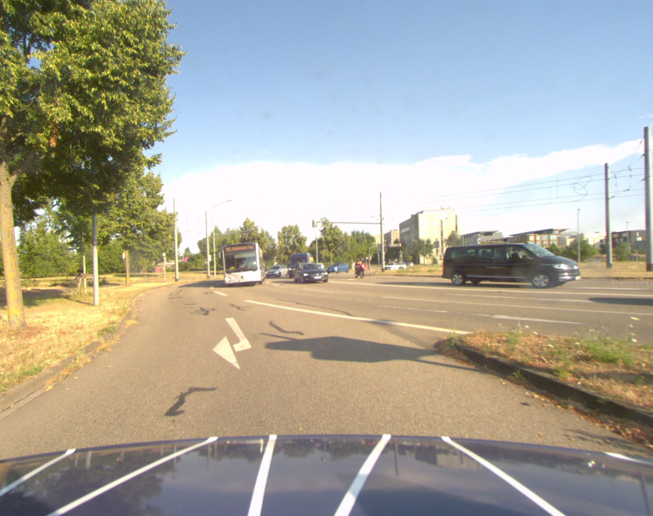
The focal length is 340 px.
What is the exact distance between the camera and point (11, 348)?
5957 mm

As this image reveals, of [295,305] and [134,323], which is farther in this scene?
[295,305]

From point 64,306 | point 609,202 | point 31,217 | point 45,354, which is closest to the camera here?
point 45,354

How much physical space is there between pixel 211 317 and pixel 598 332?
30.5ft

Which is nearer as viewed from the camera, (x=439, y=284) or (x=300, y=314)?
(x=300, y=314)

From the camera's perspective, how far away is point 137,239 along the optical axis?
79.3 ft

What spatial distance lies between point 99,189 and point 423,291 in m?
13.5

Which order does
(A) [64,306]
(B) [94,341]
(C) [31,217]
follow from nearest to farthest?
1. (B) [94,341]
2. (C) [31,217]
3. (A) [64,306]

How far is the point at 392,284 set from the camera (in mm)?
19624

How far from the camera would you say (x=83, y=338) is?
22.5 ft

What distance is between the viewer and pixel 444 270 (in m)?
18.5

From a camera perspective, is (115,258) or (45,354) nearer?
(45,354)

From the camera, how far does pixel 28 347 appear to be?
6.17m

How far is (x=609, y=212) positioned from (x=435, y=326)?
103 feet

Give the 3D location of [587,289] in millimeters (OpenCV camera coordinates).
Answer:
(9711, 1231, 14599)

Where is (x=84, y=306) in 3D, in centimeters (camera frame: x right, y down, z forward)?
(-1043, 205, 1288)

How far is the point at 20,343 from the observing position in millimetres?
6353

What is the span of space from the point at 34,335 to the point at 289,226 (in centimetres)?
5660

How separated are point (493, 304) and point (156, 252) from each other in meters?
45.8

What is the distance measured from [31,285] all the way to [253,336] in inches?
1292

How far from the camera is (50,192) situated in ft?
30.5

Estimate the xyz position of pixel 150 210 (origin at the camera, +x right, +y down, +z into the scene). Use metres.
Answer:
(-13.08, -3.48, 23.06)

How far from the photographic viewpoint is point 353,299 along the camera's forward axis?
43.8 feet
